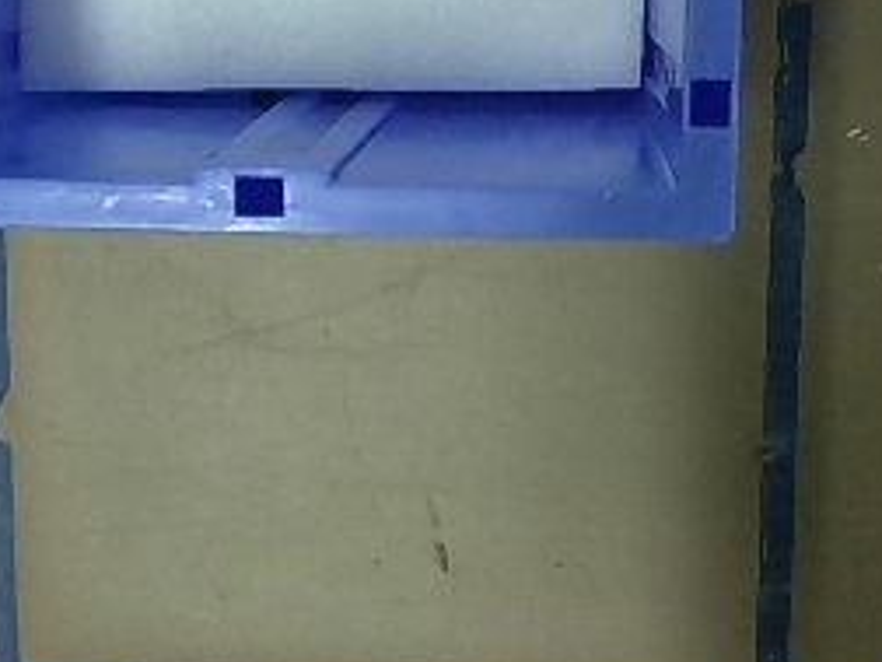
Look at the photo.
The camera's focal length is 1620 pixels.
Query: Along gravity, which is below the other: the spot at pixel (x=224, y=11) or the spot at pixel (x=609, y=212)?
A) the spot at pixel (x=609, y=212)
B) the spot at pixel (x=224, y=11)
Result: B
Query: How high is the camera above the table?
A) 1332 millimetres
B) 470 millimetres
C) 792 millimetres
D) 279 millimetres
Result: B
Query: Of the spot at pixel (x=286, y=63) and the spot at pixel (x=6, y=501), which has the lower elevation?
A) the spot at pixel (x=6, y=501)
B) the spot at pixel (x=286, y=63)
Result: A
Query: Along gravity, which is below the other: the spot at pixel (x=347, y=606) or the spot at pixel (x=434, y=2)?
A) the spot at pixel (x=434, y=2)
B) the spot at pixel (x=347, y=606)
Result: B
